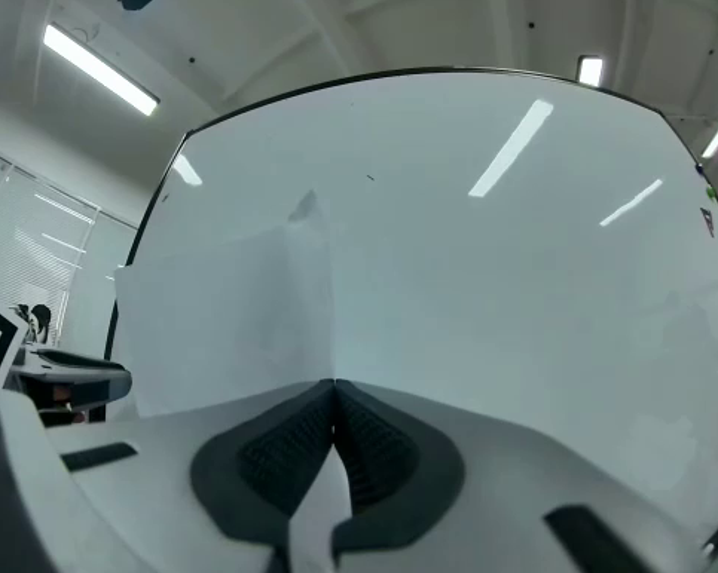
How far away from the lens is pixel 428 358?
17.4 centimetres

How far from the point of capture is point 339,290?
200 millimetres

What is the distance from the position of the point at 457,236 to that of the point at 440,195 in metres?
0.049

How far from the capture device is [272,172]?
26.5cm

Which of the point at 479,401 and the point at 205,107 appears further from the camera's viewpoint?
the point at 205,107

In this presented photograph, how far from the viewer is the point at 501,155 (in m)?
0.217

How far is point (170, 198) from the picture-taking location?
0.306m

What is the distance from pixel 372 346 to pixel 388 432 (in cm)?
11.1

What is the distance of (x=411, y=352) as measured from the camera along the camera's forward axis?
17.7 centimetres

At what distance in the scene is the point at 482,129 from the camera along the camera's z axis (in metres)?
0.233

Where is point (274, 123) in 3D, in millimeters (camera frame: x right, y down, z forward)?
(-138, -276, 307)

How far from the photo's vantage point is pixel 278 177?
260 millimetres

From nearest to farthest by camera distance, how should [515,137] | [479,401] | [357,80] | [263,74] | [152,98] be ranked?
[479,401] → [515,137] → [357,80] → [152,98] → [263,74]

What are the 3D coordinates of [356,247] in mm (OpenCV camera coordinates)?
(-3, -37, 212)

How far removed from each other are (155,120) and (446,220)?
11.295 ft

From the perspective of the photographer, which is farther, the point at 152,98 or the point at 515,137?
the point at 152,98

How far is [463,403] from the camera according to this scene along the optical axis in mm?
160

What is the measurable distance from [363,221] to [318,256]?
5.8 centimetres

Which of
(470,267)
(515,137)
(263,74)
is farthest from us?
(263,74)

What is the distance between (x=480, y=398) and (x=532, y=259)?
0.129 metres

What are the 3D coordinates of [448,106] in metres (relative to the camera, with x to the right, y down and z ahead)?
(0.133, -0.250, 0.254)

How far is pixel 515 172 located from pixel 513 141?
57mm

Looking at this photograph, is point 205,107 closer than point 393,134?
No
